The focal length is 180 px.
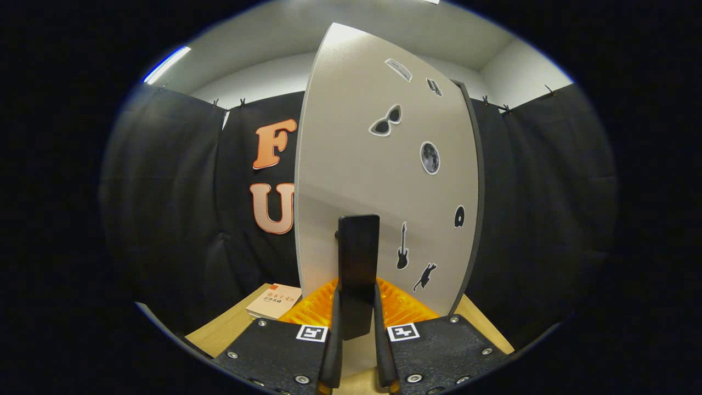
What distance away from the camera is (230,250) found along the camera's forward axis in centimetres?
82.9

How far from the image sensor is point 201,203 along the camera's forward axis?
73.1cm

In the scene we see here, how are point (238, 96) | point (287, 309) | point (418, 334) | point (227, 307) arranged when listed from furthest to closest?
point (238, 96) > point (227, 307) > point (287, 309) > point (418, 334)

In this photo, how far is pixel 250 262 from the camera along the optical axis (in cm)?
86.2

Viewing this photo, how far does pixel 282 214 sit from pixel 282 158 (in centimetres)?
32.4

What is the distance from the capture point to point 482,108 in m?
0.75

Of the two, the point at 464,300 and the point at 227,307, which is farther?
the point at 227,307

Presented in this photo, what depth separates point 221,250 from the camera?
0.80 metres

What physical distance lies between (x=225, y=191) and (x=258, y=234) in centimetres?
35.8

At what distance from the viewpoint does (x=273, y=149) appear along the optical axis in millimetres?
842

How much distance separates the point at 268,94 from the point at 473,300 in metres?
2.25

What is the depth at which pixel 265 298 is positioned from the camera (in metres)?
0.52

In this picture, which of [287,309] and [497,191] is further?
[497,191]

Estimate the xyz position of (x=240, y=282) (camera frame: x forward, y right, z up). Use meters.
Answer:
(0.836, -0.711, -0.551)

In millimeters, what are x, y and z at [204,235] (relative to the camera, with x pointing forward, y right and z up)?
(715, -841, -196)

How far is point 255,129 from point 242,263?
2.982ft

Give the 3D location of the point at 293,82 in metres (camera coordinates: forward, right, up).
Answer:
(1.039, -0.496, 1.114)

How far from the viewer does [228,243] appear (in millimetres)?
831

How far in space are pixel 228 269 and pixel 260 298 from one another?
0.49m

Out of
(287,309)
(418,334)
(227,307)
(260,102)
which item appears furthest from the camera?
(260,102)

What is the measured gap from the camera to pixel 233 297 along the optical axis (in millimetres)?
760

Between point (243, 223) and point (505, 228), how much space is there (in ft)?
4.90
